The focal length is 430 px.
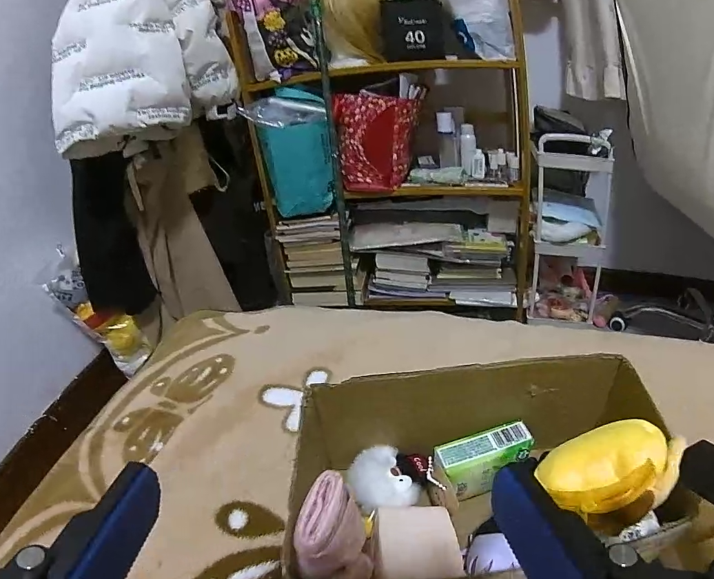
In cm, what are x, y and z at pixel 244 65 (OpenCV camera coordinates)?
(-26.6, -57.1, 93.5)

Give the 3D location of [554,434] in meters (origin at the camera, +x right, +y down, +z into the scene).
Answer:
(0.170, 0.117, 0.318)

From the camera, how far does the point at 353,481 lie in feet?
0.96

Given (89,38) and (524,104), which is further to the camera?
(524,104)

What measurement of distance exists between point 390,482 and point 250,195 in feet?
3.42

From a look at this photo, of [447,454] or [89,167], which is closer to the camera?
[447,454]

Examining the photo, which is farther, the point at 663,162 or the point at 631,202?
the point at 631,202

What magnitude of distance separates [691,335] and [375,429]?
1.19 meters

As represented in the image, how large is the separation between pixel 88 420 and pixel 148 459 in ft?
3.19

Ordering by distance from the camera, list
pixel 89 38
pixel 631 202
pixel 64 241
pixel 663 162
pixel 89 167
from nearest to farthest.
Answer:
pixel 89 38 < pixel 663 162 < pixel 89 167 < pixel 64 241 < pixel 631 202

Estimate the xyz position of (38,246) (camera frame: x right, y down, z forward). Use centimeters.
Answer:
(-87.5, -15.2, 93.7)

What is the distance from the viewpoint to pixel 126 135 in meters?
0.78

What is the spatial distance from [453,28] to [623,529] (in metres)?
1.06

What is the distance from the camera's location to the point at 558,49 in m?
1.00

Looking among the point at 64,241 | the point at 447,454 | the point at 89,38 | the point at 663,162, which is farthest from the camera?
the point at 64,241

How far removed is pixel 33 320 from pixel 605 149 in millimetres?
1535

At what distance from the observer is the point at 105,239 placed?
92.1cm

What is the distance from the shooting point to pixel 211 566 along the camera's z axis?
0.26 meters

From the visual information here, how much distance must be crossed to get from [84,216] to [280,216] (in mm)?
518

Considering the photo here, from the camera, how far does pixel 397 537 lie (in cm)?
23.0

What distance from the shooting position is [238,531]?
29.2 centimetres

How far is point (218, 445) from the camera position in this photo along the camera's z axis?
0.37 m

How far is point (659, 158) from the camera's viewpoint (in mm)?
779
